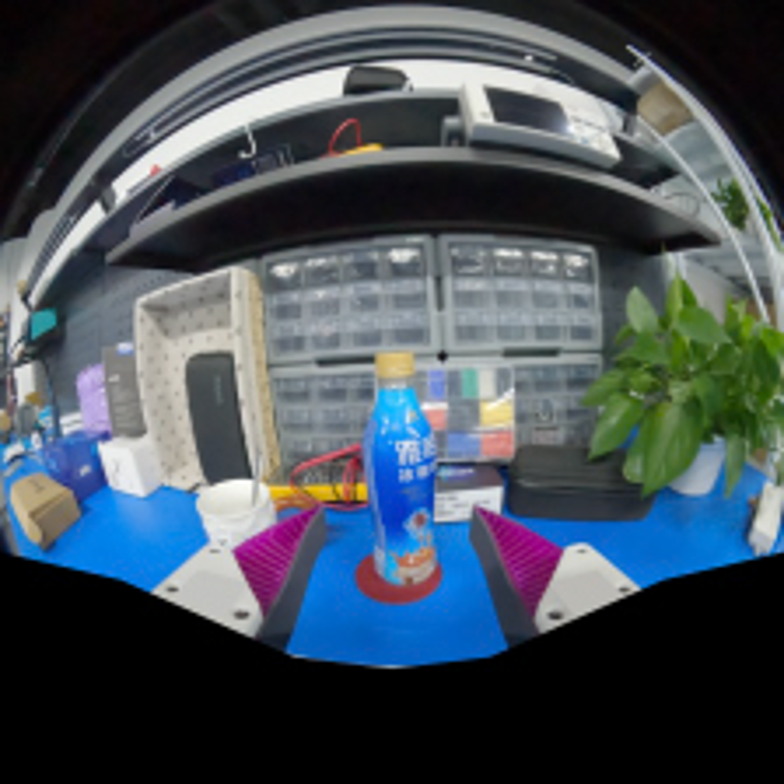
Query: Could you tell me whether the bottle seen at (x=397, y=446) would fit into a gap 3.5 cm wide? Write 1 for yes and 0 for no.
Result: 0
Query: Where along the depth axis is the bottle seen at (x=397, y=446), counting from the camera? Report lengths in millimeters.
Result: 223
